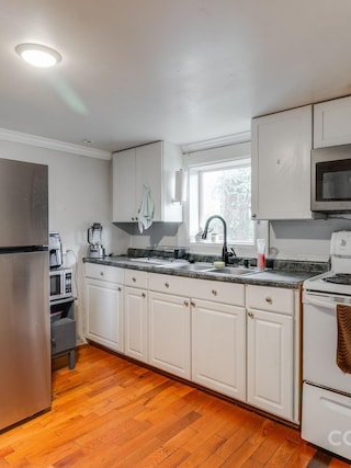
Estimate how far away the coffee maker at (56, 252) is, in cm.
319.3
